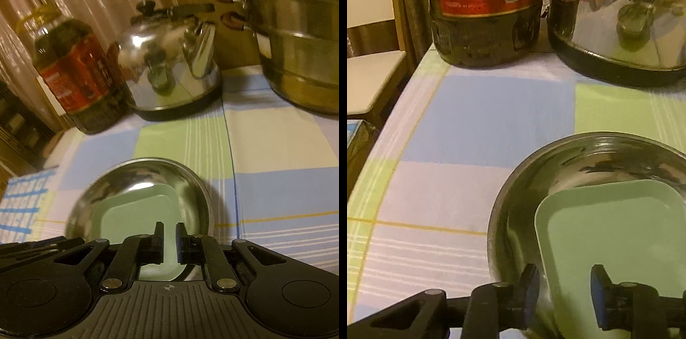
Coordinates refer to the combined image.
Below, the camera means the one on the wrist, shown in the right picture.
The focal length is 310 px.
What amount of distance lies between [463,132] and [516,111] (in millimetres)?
66

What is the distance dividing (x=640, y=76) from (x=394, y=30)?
49.35 inches

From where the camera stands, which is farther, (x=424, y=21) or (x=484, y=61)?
(x=424, y=21)

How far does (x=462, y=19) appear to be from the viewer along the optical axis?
0.348 metres

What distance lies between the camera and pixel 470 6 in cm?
33.1

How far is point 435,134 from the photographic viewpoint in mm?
330

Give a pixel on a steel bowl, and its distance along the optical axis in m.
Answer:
(615, 165), 0.269 m

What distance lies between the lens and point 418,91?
382 mm

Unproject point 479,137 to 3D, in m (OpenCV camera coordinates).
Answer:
(-0.039, -0.034, 0.323)

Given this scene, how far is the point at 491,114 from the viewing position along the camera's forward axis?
34.6cm

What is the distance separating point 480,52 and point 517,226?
256 millimetres

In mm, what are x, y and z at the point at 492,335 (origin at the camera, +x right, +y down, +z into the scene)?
(-7, 41, 69)

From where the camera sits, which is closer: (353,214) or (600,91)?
(353,214)

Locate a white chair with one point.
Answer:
(355, 58)

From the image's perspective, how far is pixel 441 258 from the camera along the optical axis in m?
0.240

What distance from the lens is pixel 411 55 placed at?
1.214 meters

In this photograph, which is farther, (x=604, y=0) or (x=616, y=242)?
(x=604, y=0)

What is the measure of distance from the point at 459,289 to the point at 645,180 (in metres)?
0.188

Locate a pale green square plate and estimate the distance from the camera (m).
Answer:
[624, 235], 0.243 m

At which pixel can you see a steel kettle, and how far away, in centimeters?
(632, 9), 31.4 centimeters

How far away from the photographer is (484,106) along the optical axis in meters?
0.356
